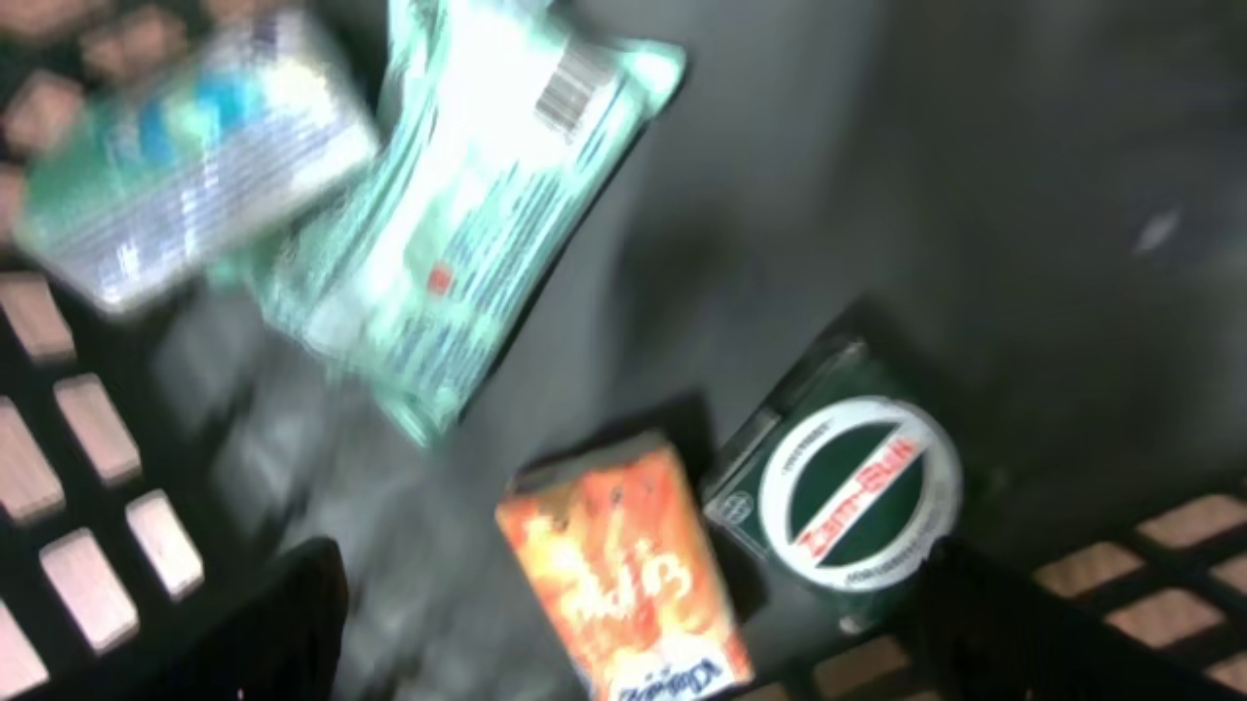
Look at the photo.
Operator: Measure longest side of the packet seen at (197, 156).
Robot: 8 centimeters or so.
Operator: Where along the depth axis is the snack bag seen at (604, 534), counting from the camera?
Robot: I'd estimate 17 centimeters.
